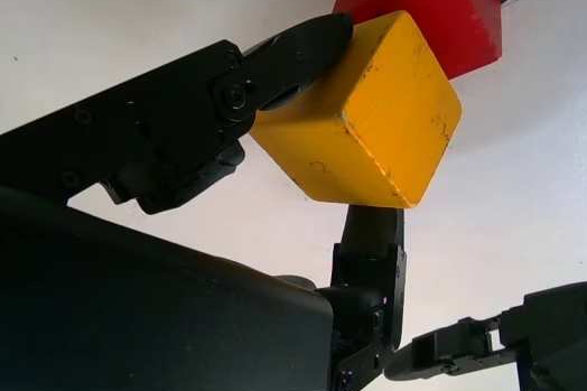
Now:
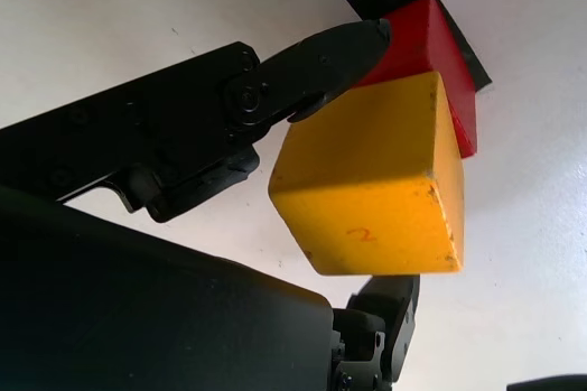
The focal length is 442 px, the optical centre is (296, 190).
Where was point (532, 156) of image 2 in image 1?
[557, 71]
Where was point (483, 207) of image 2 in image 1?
[506, 128]
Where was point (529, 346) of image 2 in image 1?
[551, 272]
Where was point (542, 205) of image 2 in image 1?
[567, 123]
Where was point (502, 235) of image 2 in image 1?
[525, 157]
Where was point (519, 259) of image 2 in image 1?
[542, 181]
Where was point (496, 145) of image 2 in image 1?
[521, 61]
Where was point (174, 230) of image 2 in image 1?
hidden
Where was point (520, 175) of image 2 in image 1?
[544, 92]
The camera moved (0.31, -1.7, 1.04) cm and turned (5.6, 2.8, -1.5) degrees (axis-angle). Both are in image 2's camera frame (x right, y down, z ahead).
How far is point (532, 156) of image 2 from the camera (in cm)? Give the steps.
Match in image 1: (557, 71)
Lens distortion: small
Without the rotation = (557, 71) rotated by (-5.6, -2.8, 1.5) degrees = (526, 125)
Disparity in y = 125 - 156 = -31 px
Pixels from centre = 125 - 190 = -65 px
Depth = (focal length × move down - pixels from centre × move ahead) / disparity = (442 × (-1.7) - (-65) × 1.04) / (-31) = (-751.4 - (-67.6)) / (-31) = -683.8 / (-31) = 22.1 cm
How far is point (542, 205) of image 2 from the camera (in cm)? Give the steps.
Match in image 1: (567, 123)
Lens distortion: small
Without the rotation = (567, 123) rotated by (-5.6, -2.8, 1.5) degrees = (537, 174)
Disparity in y = 174 - 205 = -31 px
Pixels from centre = 174 - 190 = -16 px
Depth = (focal length × move down - pixels from centre × move ahead) / disparity = (442 × (-1.7) - (-16) × 1.04) / (-31) = (-751.4 - (-16.64)) / (-31) = -734.76 / (-31) = 23.7 cm
